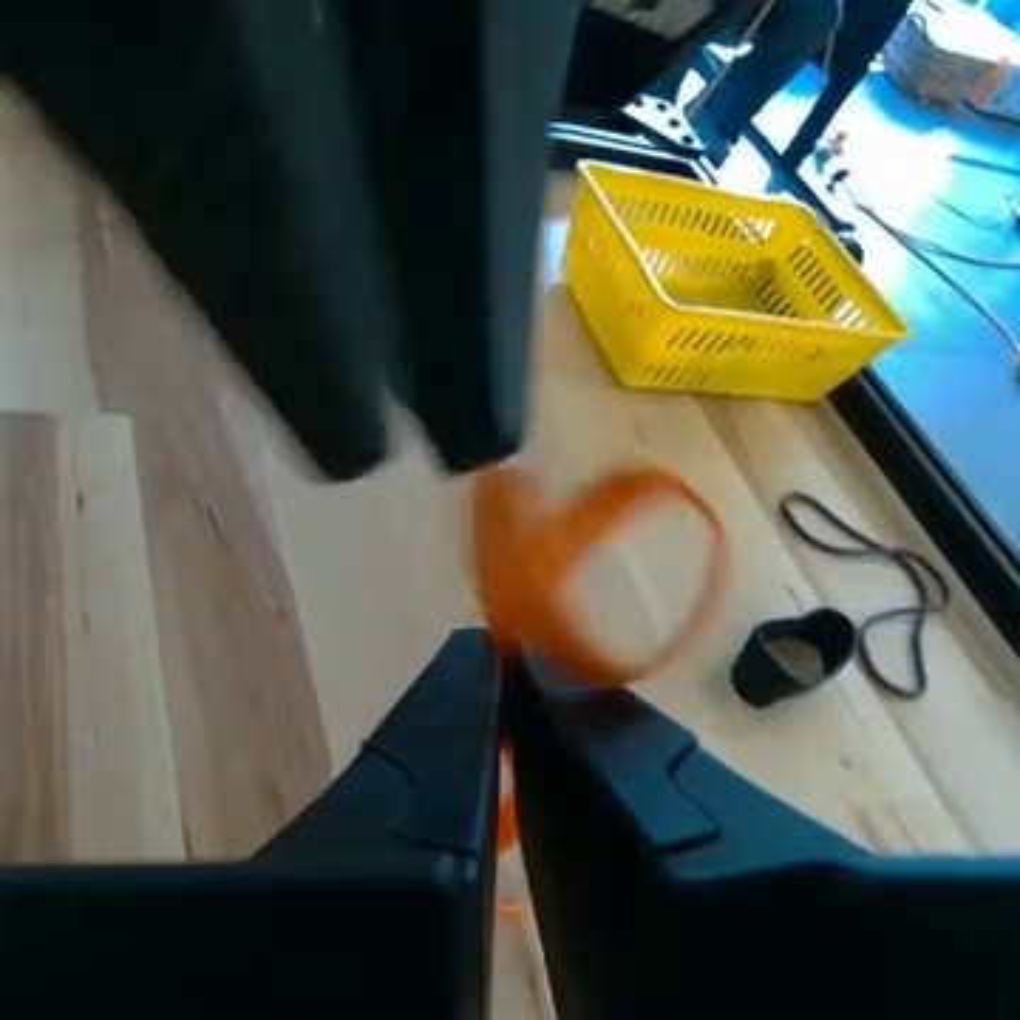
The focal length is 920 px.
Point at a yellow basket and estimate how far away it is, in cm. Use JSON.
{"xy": [706, 284], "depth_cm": 52.0}
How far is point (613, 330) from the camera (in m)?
0.431
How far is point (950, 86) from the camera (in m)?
3.968
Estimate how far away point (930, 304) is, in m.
2.812
